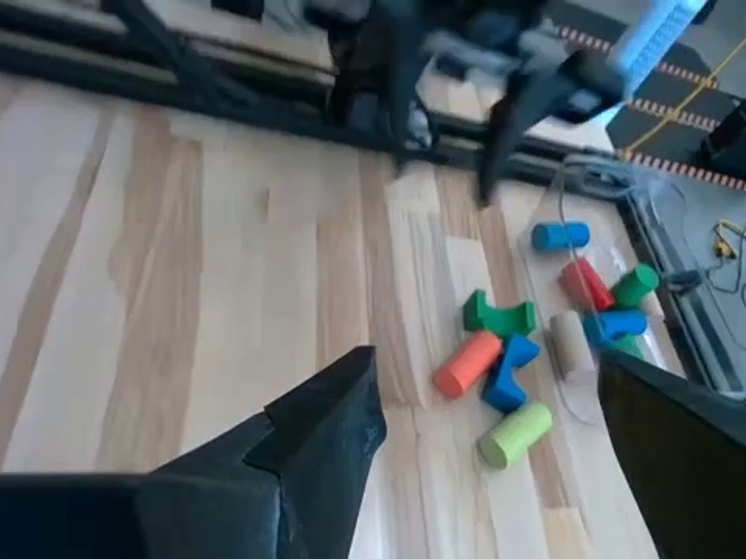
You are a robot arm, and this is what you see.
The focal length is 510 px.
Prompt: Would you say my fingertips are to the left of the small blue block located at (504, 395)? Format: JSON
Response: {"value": true}

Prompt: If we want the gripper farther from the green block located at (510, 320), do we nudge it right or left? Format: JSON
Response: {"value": "left"}

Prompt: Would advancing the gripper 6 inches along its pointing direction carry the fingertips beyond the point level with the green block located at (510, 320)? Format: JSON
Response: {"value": false}

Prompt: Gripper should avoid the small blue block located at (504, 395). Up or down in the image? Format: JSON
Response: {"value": "up"}

